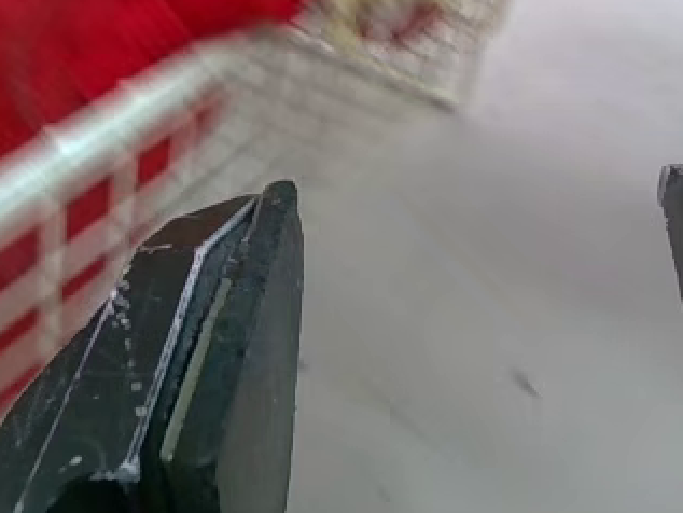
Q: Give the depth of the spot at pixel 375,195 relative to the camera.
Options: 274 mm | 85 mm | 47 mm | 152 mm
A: 274 mm
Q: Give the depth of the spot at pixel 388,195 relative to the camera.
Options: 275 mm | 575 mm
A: 275 mm
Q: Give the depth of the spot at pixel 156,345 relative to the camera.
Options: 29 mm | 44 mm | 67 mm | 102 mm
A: 67 mm
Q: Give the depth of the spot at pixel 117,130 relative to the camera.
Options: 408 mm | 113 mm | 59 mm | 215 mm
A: 113 mm
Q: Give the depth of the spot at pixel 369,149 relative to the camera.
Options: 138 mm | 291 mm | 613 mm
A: 291 mm
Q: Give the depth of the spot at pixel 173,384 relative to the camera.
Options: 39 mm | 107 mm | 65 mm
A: 65 mm
